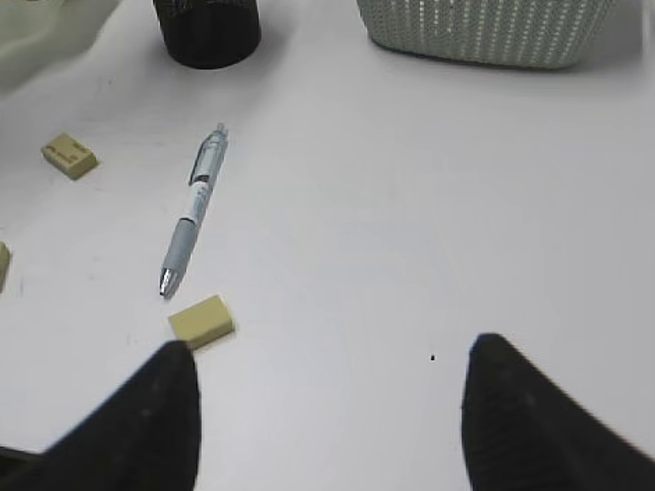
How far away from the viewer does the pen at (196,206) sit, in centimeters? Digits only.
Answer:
42
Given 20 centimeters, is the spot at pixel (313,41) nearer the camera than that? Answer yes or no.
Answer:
No
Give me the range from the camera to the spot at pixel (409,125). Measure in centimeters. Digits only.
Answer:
46
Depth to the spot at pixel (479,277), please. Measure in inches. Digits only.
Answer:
15
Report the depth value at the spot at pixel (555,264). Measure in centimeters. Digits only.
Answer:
38
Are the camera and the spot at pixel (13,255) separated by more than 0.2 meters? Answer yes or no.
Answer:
Yes
